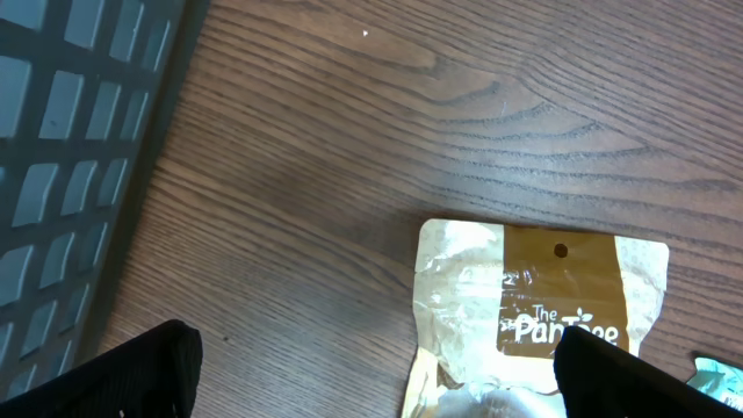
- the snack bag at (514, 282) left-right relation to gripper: right
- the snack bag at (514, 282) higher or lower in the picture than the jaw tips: higher
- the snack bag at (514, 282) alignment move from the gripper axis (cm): 7.2 right; 4.5 down
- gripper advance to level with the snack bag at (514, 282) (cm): 8.5
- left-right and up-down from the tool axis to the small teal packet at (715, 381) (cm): 20.9 right; 12.1 down
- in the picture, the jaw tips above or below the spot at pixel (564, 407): above
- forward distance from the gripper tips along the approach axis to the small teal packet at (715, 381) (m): 0.088
